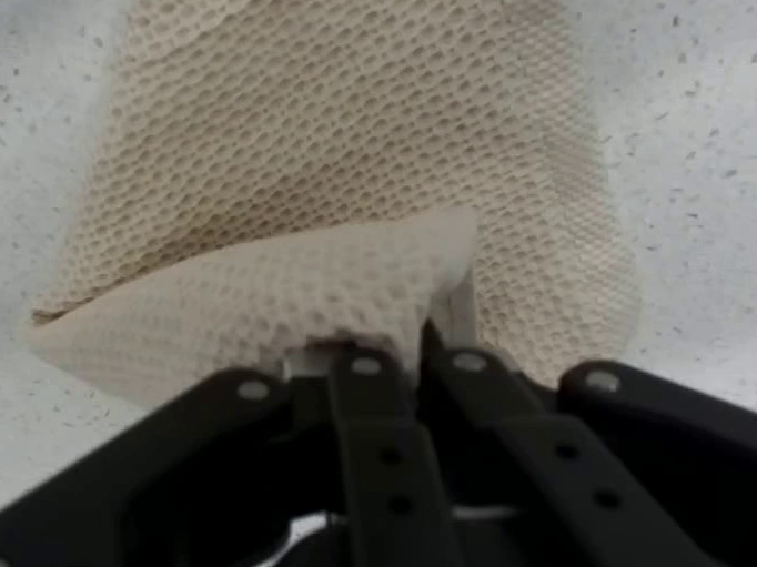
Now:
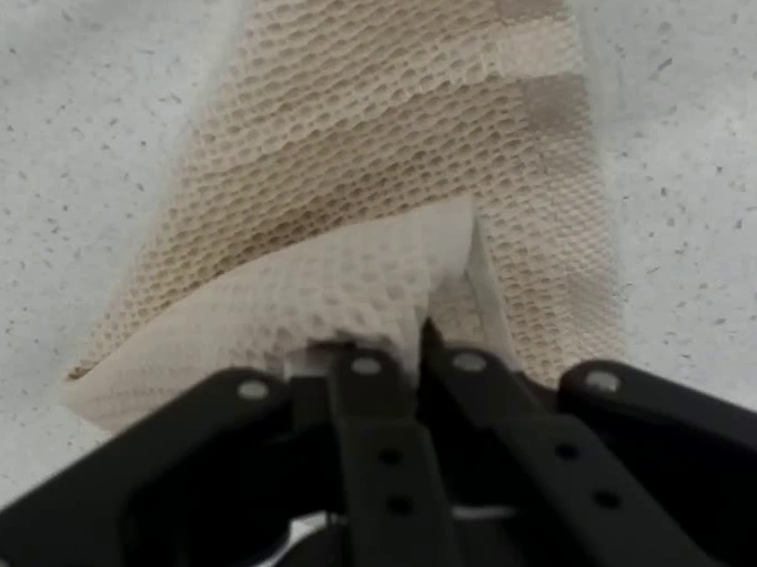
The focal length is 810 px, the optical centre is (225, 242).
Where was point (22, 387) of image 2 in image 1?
out of view
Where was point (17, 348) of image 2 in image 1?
out of view
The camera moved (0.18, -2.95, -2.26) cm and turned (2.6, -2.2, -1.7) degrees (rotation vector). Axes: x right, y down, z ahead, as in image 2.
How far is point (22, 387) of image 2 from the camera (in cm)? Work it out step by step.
Same point in image 1: out of view, so can't triangulate
Depth ≈ 32.6 cm
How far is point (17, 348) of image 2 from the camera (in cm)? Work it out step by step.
Same point in image 1: out of view, so can't triangulate
Depth ≈ 31.4 cm
